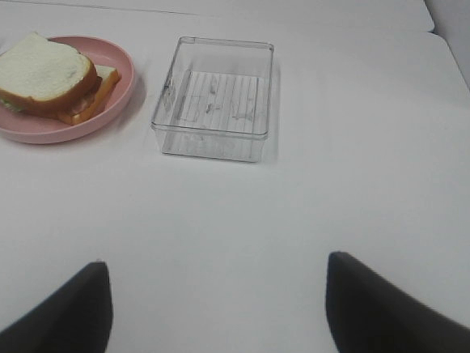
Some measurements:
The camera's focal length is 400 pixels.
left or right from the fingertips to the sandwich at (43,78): Left
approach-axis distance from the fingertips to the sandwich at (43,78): 40 centimetres
